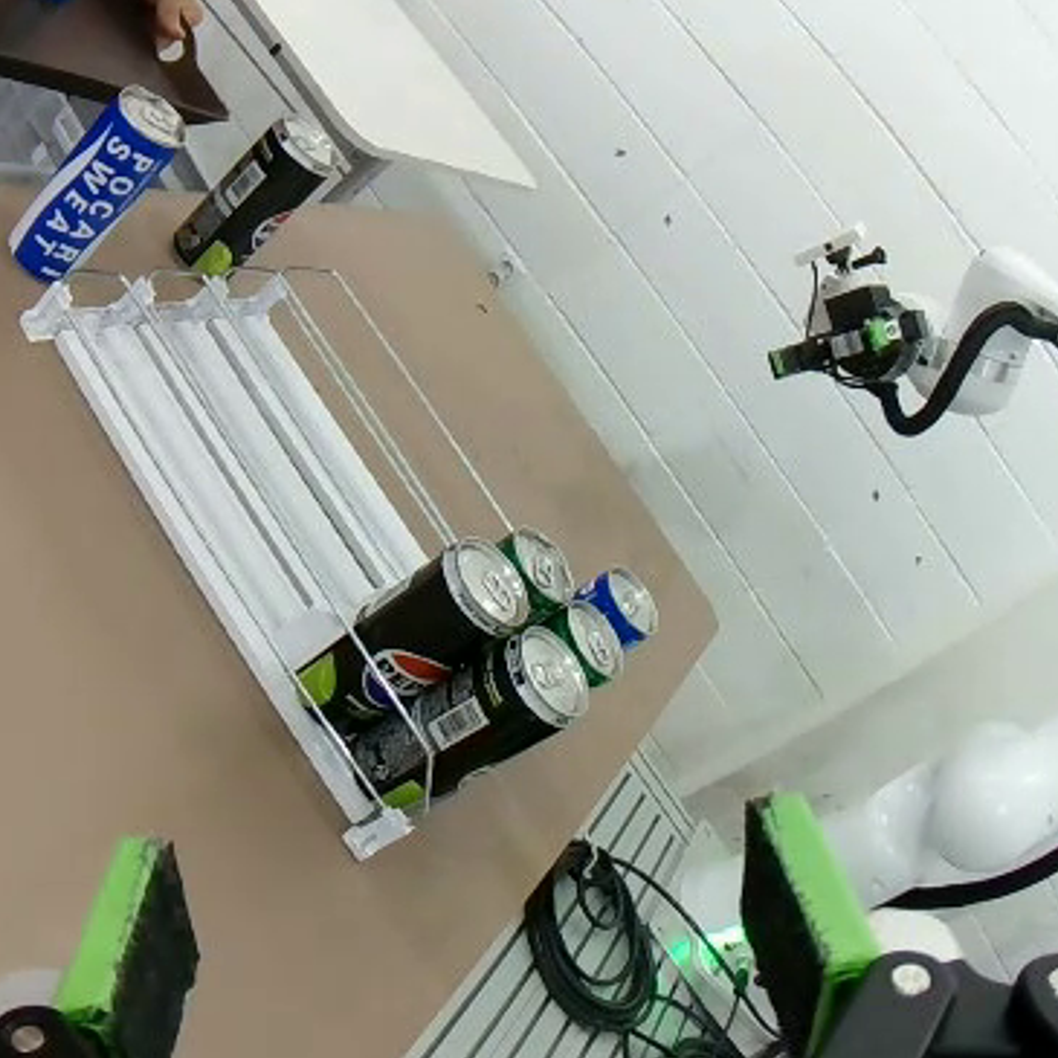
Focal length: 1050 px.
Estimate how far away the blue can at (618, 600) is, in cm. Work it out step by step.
True size ≈ 5.1 cm
Edges: (597, 577), (650, 634)
Size in pixels = sqrt((650 - 597)^2 + (634 - 577)^2) = 78 px
Distance from the camera = focal length * true size / size in pixels = 1050 * 5.1 / 78 = 68.7 cm
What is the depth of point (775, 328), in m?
2.035
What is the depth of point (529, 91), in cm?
214.7
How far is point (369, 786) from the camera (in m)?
0.578
